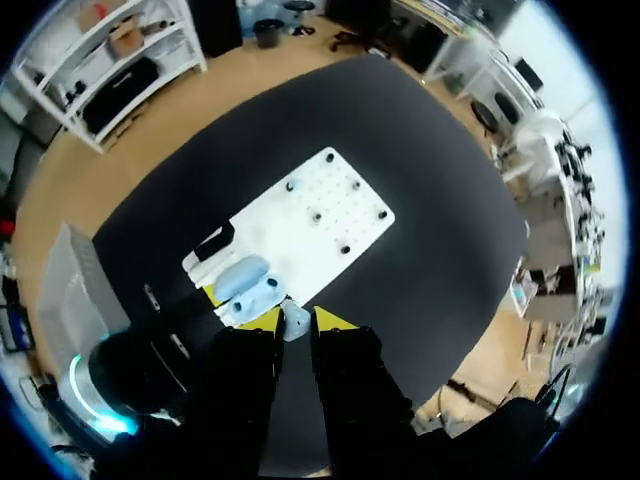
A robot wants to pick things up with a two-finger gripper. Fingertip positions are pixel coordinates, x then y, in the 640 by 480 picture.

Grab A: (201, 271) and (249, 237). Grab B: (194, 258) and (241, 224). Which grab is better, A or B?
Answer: B

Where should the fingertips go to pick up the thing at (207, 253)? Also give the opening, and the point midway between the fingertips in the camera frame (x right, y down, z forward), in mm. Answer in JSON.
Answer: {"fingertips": [[210, 232], [227, 256]], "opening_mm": 43, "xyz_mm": [-121, 15, 277]}

